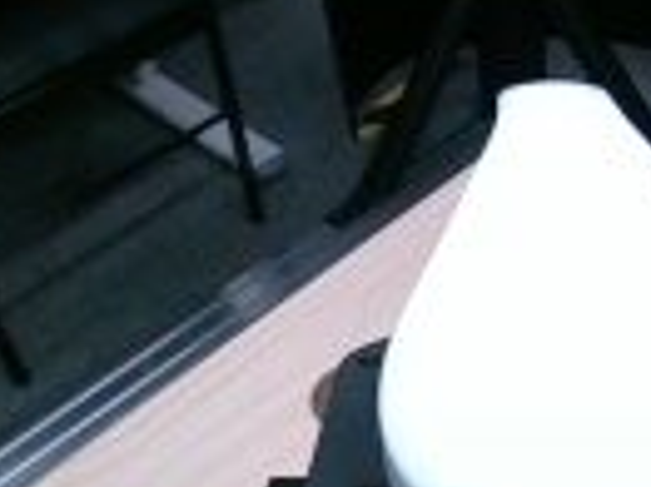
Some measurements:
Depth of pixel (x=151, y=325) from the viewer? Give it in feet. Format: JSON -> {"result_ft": 5.1}
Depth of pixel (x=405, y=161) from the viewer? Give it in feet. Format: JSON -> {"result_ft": 5.4}
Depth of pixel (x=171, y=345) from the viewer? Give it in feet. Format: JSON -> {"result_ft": 5.0}
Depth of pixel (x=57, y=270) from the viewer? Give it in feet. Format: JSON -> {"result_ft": 5.5}
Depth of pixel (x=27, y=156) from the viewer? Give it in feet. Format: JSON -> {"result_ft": 6.3}
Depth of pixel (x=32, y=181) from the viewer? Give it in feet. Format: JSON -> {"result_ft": 6.1}
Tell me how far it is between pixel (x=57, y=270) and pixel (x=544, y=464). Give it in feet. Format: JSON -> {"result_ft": 5.4}
